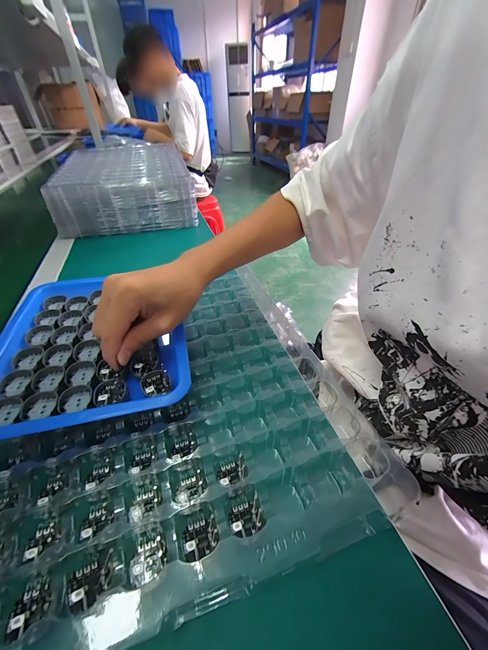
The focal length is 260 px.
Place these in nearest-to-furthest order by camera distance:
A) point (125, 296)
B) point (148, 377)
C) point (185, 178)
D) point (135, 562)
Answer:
point (135, 562), point (125, 296), point (148, 377), point (185, 178)

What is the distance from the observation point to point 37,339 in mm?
275

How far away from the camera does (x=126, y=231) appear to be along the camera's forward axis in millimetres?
594

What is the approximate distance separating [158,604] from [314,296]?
1667mm

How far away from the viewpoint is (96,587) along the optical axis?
0.504ft

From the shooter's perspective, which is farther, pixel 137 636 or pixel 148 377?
pixel 148 377

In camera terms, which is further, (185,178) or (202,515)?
(185,178)

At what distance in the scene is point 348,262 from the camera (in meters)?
0.339

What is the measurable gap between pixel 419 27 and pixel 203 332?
306 millimetres

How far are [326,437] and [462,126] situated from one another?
0.239 meters

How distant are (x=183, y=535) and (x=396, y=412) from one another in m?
0.207

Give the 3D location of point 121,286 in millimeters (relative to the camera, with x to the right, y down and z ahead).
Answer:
(-99, -31, 212)

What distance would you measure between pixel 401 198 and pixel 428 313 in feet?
0.299

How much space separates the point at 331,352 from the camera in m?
0.354

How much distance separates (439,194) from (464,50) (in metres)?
0.076

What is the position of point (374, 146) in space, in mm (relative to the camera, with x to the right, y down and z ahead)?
(116, -158, 233)

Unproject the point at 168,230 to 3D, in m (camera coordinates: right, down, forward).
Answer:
(-0.175, -0.219, 0.614)

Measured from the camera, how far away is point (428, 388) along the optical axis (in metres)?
0.226

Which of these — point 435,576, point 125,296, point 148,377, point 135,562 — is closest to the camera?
point 135,562

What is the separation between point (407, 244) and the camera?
0.206 meters

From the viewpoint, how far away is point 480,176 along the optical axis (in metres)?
0.153

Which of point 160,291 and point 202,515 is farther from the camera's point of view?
point 160,291

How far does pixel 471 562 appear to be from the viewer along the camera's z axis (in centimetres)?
26.1
